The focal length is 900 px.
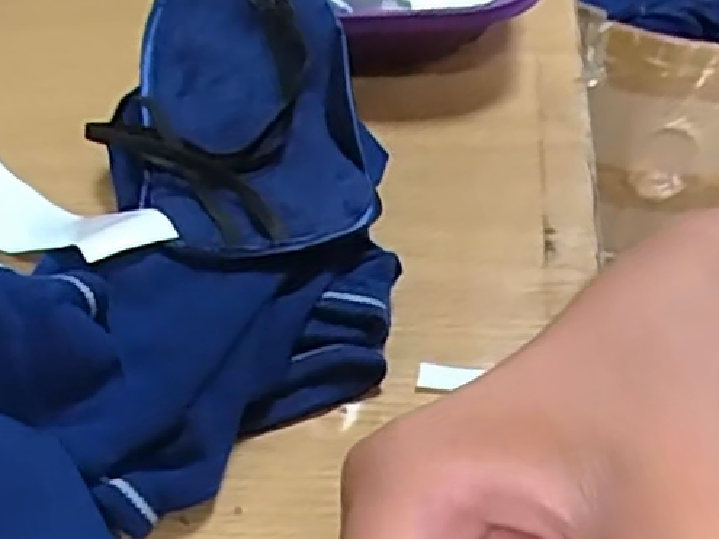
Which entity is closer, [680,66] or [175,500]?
[175,500]

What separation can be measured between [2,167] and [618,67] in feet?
2.141

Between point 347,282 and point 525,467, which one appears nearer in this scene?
point 525,467

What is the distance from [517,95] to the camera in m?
0.442

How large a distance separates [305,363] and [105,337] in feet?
0.208

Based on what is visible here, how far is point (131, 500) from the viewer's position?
252mm

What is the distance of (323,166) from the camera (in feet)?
1.134

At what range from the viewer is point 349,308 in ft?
0.978

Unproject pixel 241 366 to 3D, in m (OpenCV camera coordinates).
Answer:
(-0.037, 0.031, 0.280)

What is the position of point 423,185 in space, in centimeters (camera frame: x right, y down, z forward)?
(2.7, -3.5, 39.3)

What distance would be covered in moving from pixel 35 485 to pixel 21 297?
5.7cm

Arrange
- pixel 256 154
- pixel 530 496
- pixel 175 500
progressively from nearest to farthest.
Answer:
pixel 530 496, pixel 175 500, pixel 256 154

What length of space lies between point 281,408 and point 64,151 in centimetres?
20.9

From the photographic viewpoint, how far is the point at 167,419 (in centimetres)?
26.4

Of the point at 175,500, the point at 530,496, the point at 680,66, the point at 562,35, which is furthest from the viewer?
the point at 680,66

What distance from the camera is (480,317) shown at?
322 mm

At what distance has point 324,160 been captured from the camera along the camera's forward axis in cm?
34.9

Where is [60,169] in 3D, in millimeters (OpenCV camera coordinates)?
(-139, -46, 422)

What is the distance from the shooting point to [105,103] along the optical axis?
0.469 meters

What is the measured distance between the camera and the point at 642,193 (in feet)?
3.041

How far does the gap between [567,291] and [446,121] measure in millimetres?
132

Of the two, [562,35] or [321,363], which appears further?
[562,35]

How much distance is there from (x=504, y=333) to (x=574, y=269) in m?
0.045
